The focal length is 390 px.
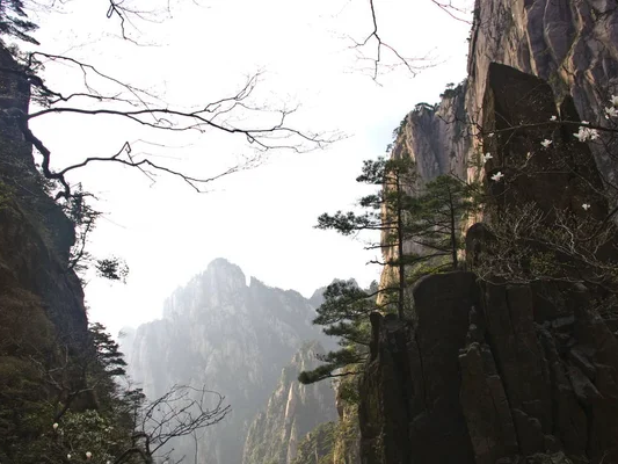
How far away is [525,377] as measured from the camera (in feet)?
25.9

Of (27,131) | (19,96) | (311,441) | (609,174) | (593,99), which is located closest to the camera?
(27,131)

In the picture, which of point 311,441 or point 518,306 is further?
point 311,441

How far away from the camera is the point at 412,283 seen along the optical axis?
16.0 m

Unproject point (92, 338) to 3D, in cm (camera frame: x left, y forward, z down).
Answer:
(918, 1619, 449)

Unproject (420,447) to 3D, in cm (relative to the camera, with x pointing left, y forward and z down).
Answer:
(-243, 862, 471)

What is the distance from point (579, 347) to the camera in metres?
7.98

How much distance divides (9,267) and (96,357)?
7.45 meters

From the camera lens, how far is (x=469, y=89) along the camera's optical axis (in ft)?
142

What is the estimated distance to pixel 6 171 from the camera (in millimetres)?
12917

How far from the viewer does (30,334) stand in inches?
374

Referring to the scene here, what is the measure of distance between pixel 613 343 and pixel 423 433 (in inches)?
162

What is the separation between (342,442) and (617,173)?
22329 millimetres

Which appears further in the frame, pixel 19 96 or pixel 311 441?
pixel 311 441

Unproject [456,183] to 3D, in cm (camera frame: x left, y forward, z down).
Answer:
(-528, 1419, -173)

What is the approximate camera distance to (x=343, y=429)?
74.4ft

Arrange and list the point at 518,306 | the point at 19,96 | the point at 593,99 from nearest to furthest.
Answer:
the point at 19,96, the point at 518,306, the point at 593,99

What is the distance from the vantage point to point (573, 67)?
2815cm

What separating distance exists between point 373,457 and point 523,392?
12.9 feet

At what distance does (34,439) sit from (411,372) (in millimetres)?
8099

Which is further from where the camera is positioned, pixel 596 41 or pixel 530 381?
pixel 596 41

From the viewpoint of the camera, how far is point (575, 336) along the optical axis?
819 centimetres

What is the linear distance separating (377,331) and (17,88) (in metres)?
9.52
